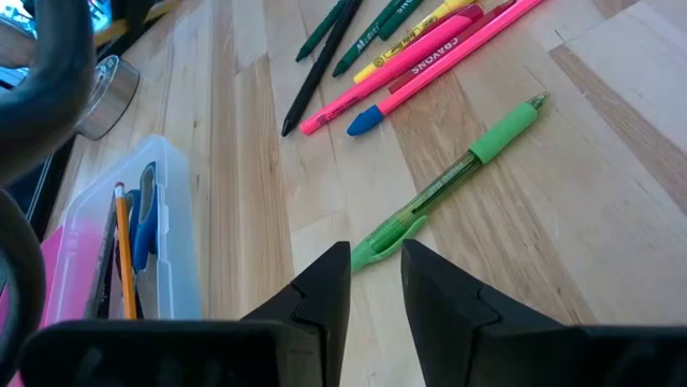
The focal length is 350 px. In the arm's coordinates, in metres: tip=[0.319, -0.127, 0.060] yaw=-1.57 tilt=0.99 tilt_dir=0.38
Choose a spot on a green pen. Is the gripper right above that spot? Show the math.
Green pen: at (451, 183)
Where the gripper would land: (441, 304)
Offset right in the picture ≈ 0.016 m
Offset up in the picture ≈ 0.056 m
Picture right, in the arm's axes = (cos(yaw), sin(yaw)) = (cos(-1.57), sin(-1.57)) = (0.001, -1.000)
Picture up, in the arm's axes = (-sin(yaw), cos(yaw)) = (1.000, 0.001)
Move = offset right × picture right + offset up × picture up = 0.016 × (0.001, -1.000) + 0.056 × (1.000, 0.001) = (0.056, -0.016) m
Goal = tip + move = (0.319, -0.127) + (0.056, -0.016) = (0.375, -0.143) m
Distance to move = √(0.056² + (-0.016)²) = 0.058 m
Lined up (within 0.02 m)? 0.058 ≥ 0.02, so no
